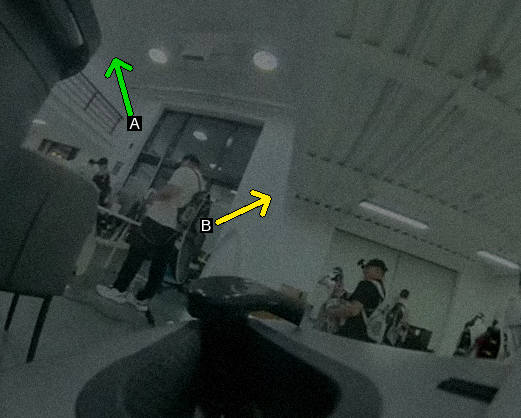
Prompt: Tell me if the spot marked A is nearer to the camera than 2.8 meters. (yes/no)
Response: no

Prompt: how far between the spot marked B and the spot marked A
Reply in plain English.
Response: It's about 5.26 meters.

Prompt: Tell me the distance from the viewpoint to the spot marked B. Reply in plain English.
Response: Somewhere near 4.95 meters.

